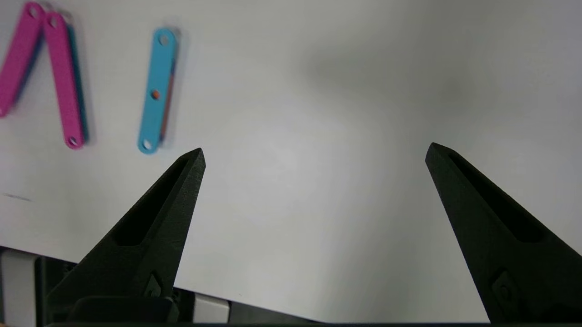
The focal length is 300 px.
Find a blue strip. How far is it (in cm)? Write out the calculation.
Position in the image: (162, 50)
Edge pixels: (148, 153), (166, 28)
Size in pixels = sqrt((166 - 148)**2 + (153 - 28)**2) = 126 px
Actual size ~ 11.8 cm
Distance from the camera = focal length * actual size / size in pixels = 300 * 11.8 / 126 = 28.1 cm
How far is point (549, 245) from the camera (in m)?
0.08
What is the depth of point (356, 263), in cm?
31.1
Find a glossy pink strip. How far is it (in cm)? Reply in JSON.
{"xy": [29, 27], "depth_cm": 27.5}
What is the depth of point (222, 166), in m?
0.30
